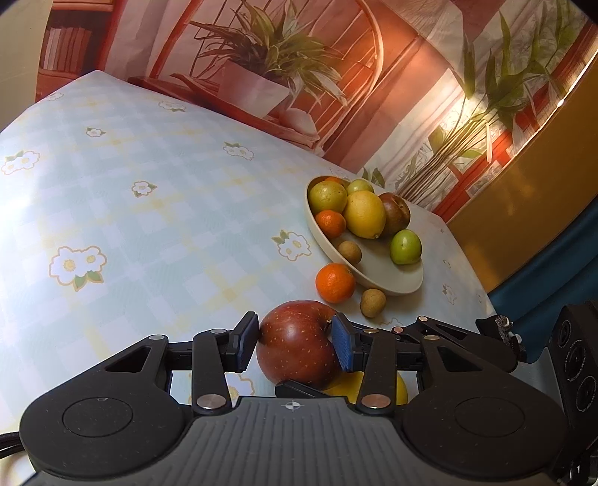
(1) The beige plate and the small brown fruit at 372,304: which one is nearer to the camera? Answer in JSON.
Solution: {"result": "small brown fruit"}
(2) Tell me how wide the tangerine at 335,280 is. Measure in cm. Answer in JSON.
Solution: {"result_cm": 3.5}
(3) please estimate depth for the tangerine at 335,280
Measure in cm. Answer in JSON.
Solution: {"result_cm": 24.8}
